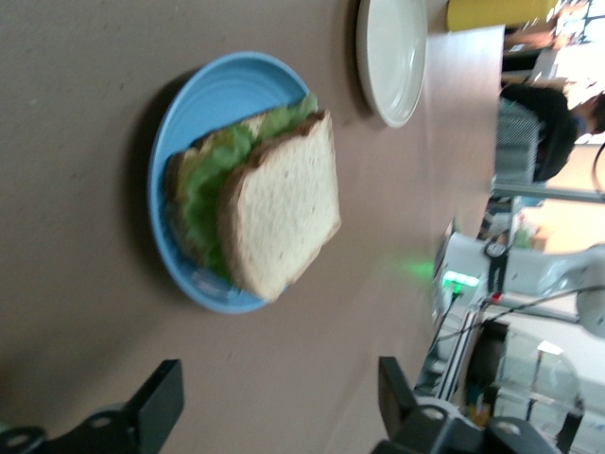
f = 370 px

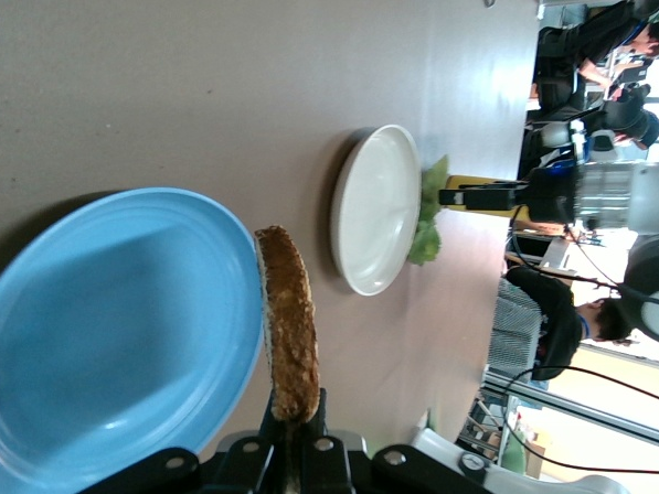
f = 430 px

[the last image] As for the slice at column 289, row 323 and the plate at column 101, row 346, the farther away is the plate.
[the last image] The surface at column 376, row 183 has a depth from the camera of 53 cm.
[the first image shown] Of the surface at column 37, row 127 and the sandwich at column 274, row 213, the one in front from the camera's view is the surface at column 37, row 127.
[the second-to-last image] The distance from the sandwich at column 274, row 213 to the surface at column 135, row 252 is 10 cm.
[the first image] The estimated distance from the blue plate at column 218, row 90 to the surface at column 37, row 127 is 12 cm.
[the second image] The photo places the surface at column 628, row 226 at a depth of 49 cm.
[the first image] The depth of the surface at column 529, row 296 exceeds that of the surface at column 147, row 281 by 64 cm.
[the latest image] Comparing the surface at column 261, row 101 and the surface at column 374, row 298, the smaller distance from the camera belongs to the surface at column 261, row 101.
